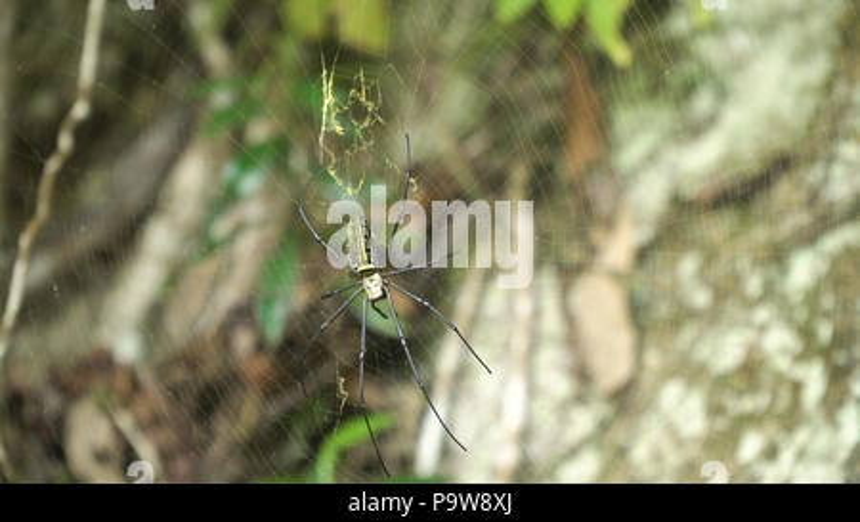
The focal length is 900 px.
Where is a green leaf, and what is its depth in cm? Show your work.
Location: (278, 289)
Endpoints: (268, 343), (287, 236)
Span in pixels = √((287 - 268)² + (343 - 236)²) = 109 px
Actual span ≈ 7.0 cm
Distance = focal length · actual span / span in pixels = 900 · 7.0 / 109 = 57.8 cm
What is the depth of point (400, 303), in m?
0.589
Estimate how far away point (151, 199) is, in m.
0.625
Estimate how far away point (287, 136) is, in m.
0.570
